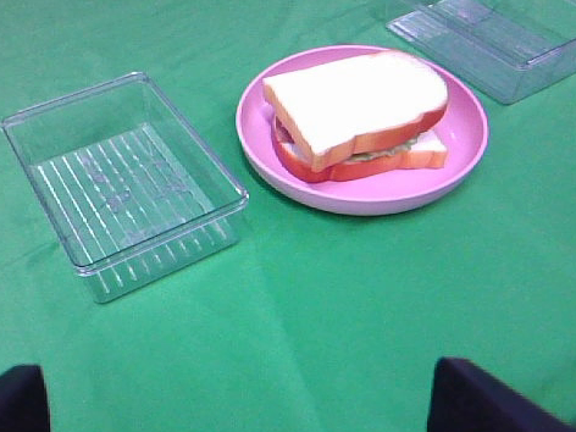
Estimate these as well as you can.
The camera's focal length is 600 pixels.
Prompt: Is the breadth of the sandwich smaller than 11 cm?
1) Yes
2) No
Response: 2) No

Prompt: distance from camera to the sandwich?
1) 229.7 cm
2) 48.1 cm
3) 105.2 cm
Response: 2) 48.1 cm

